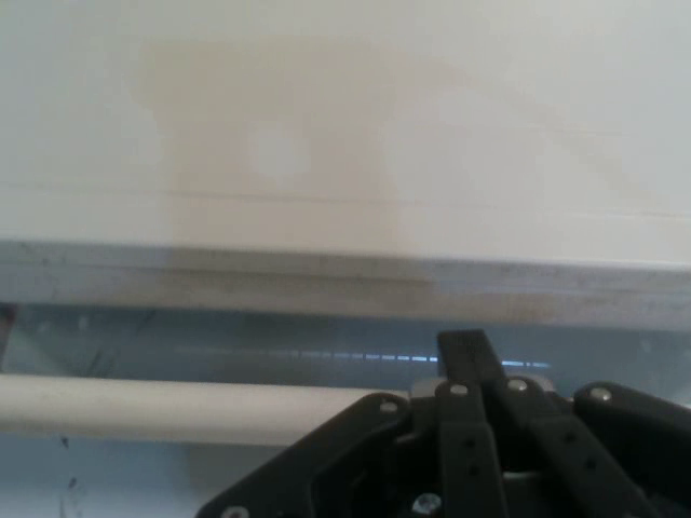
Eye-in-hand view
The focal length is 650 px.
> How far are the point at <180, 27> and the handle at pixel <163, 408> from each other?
5.6 inches.
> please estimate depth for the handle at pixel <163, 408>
7.9 inches.
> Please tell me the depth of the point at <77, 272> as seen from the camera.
8.7 inches.
